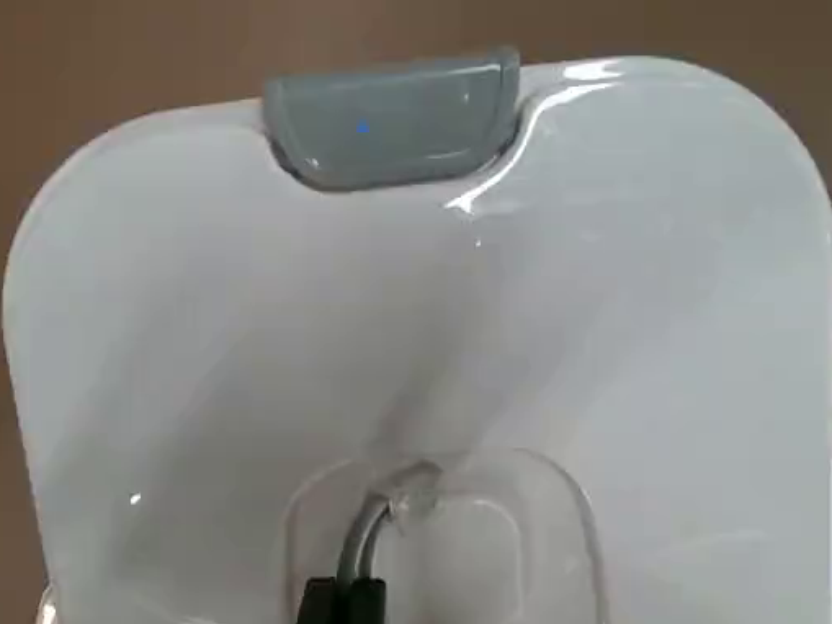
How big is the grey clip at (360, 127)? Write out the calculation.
Physical size ~ 6.0 cm
Edges: (272, 140), (513, 107)
Apparent size = sqrt((513 - 272)**2 + (140 - 107)**2) = 243 px
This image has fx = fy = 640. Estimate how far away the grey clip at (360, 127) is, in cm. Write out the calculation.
Depth = focal length * physical size / apparent size = 640 * 6.0 / 243 = 15.8 cm
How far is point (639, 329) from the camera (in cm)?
17.3
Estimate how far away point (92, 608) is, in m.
0.17
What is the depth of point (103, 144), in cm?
15.5
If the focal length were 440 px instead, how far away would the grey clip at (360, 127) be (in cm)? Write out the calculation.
Depth = focal length * physical size / apparent size = 440 * 6.0 / 243 = 10.9 cm
